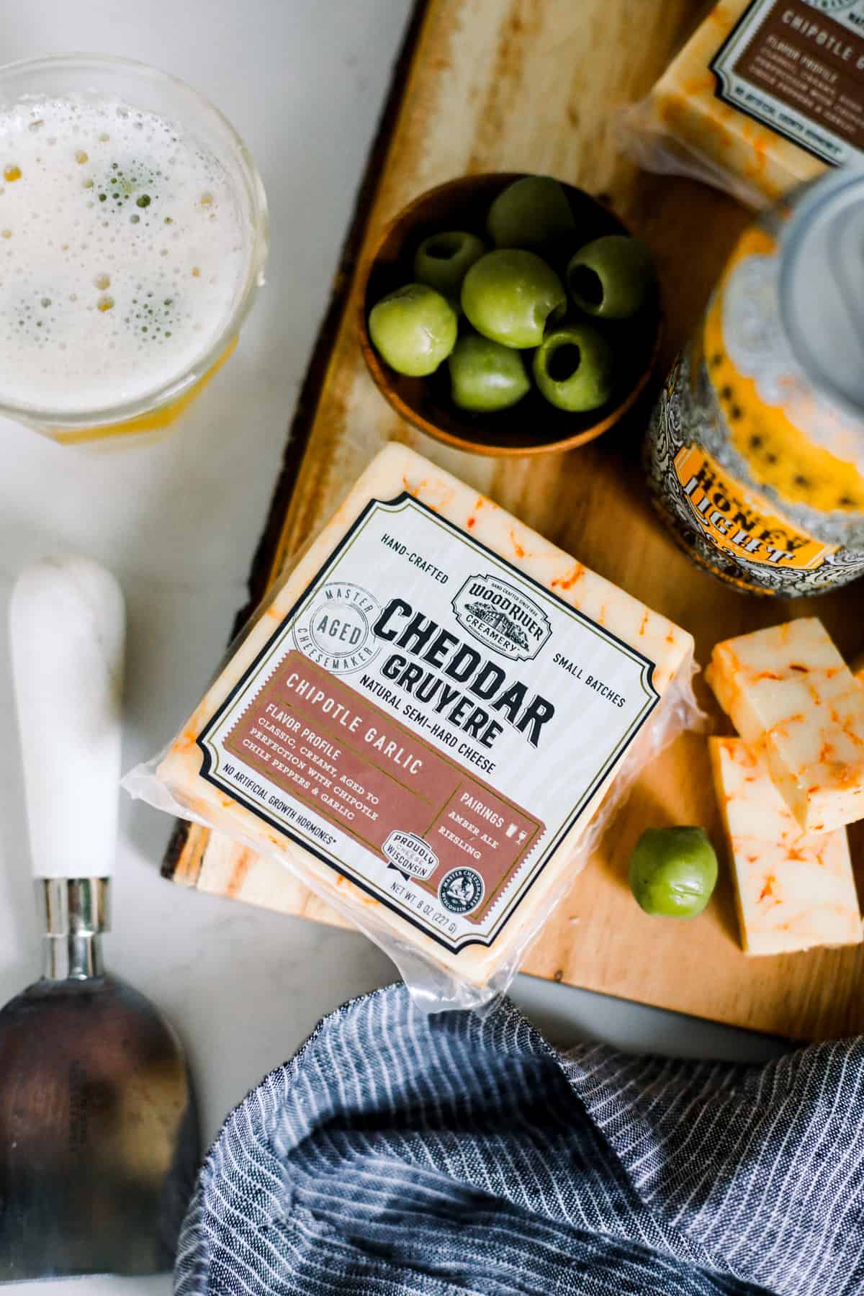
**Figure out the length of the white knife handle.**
approx. 8.2 centimetres

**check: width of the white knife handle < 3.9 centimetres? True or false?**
true

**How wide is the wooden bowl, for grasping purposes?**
approx. 7.2 centimetres

